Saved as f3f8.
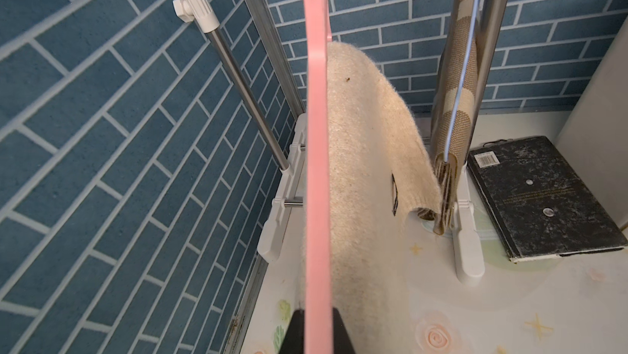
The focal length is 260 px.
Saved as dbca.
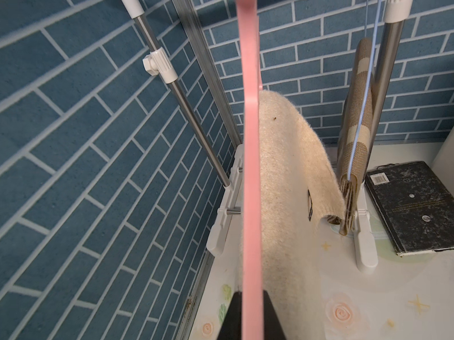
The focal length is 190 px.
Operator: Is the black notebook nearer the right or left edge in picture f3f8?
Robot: right
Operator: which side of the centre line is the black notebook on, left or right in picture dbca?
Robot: right
